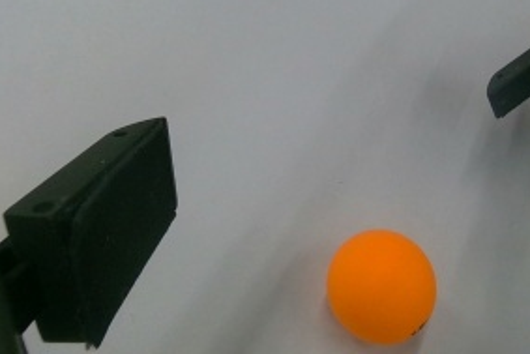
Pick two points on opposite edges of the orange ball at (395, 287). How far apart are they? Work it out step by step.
Physical span ≈ 3.7 cm
Edge pixels: (328, 287), (435, 287)
Span in pixels = 435 - 328 = 107 px
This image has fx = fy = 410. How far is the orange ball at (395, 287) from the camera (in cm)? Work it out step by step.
Distance from the camera = focal length · physical span / span in pixels = 410 · 3.7 / 107 = 14.2 cm
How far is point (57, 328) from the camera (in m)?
0.064
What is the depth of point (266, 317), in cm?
15.7
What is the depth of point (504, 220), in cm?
20.3
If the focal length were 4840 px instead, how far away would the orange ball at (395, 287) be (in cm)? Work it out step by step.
Distance from the camera = focal length · physical span / span in pixels = 4840 · 3.7 / 107 = 167.4 cm
